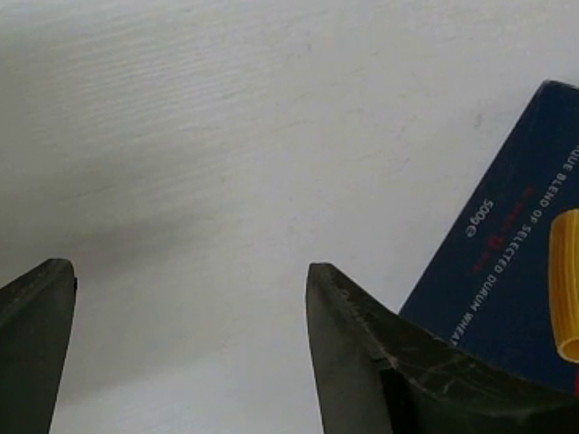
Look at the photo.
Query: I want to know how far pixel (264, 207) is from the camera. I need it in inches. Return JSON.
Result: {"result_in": 9.7}
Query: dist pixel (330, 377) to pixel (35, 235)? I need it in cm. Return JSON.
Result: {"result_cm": 12.8}
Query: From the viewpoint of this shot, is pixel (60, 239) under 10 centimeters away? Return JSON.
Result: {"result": false}
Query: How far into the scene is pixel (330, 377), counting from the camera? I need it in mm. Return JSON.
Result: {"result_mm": 121}
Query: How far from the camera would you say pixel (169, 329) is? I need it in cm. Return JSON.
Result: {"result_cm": 24.9}
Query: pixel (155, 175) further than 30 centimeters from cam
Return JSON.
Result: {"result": false}
